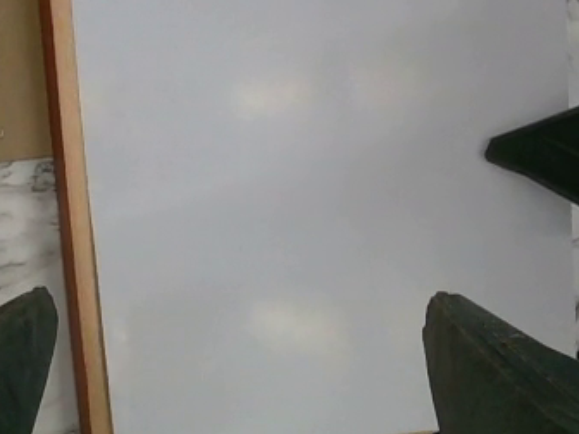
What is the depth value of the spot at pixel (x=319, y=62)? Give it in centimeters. roughly 38.9 cm
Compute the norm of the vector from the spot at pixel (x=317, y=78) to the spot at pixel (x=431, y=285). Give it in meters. roughly 0.153 m
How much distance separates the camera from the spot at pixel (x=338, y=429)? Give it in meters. roughly 0.420 m
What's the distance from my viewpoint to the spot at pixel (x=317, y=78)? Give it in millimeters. roughly 390 mm
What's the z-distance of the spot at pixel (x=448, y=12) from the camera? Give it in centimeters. roughly 41.2 cm
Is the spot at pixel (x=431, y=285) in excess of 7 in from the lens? yep
